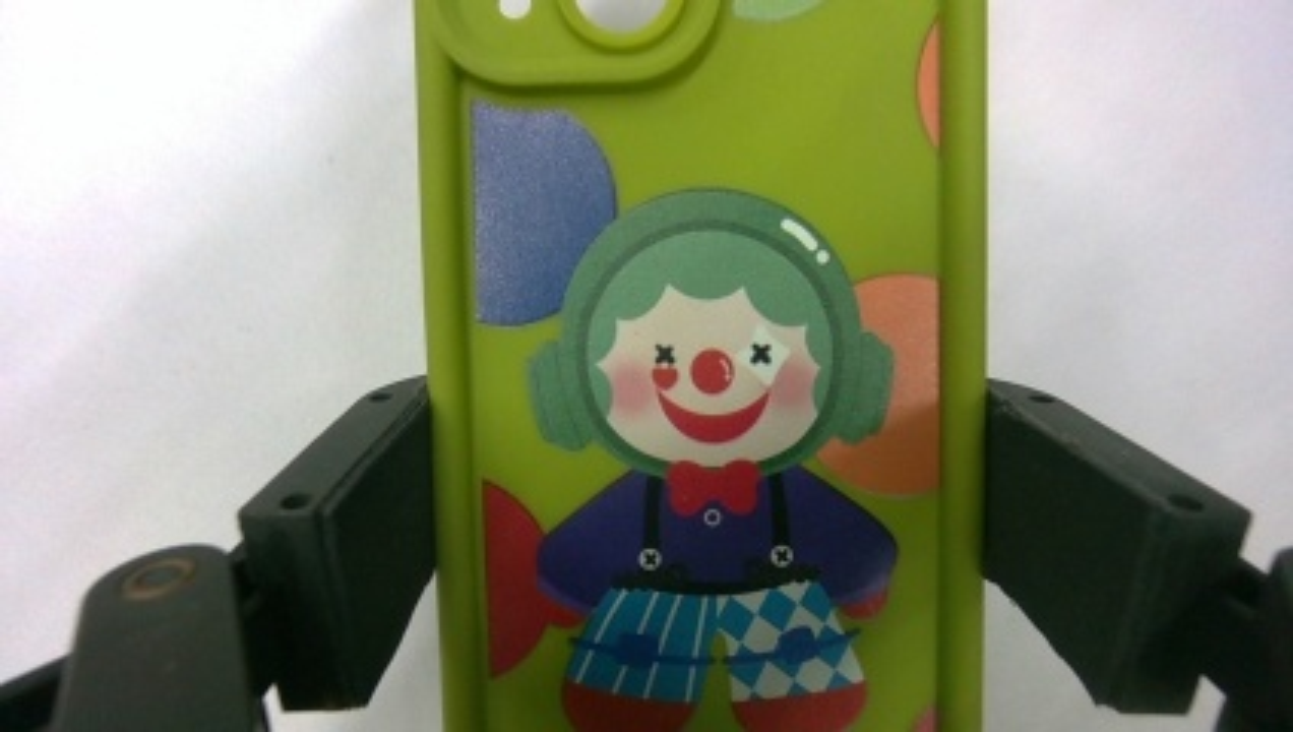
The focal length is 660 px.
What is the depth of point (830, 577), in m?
0.083
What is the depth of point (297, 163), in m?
0.131
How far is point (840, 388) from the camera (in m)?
0.081
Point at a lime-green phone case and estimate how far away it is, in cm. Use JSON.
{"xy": [702, 160], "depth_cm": 7.9}
